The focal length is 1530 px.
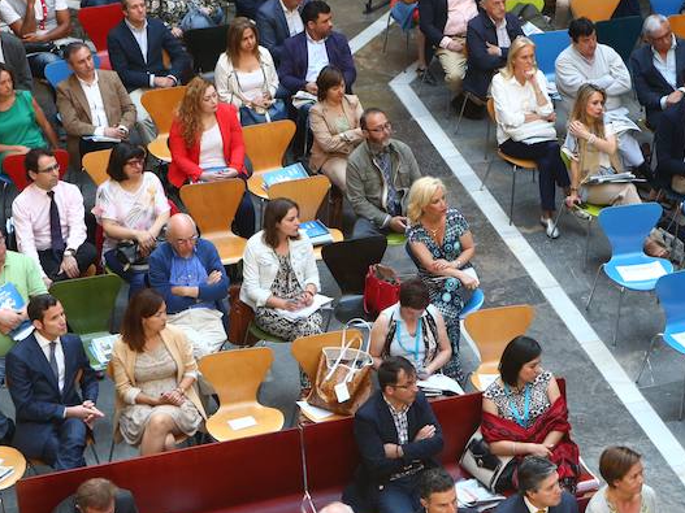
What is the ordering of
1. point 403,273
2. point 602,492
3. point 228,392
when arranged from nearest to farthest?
point 602,492
point 228,392
point 403,273

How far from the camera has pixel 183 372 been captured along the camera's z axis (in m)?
7.99

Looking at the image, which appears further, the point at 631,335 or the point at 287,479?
the point at 631,335

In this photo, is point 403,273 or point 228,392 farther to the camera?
point 403,273

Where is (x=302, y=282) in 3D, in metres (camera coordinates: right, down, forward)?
(-0.23, 0.15, 8.78)

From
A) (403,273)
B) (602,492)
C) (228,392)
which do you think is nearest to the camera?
(602,492)

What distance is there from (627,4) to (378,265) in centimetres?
504

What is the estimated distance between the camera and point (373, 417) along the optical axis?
7379 millimetres

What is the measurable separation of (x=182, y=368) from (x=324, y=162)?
107 inches

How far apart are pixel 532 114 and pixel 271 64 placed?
6.23 feet

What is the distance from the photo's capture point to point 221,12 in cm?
1244

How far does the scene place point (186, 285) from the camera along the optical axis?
28.7 ft

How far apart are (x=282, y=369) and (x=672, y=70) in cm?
387

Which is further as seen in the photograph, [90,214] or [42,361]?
[90,214]

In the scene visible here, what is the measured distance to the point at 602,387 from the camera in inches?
352

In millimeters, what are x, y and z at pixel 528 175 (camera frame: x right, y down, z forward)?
(1386, -601, 11360)

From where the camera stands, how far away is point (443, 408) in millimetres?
7654

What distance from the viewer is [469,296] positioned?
29.7 ft

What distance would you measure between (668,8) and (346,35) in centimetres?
277

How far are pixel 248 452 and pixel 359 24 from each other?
6.79m

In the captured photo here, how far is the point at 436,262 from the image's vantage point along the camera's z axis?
29.2 ft

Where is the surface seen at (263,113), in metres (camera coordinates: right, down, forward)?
(-0.56, -1.02, 10.90)

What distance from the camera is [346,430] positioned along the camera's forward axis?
7.56m
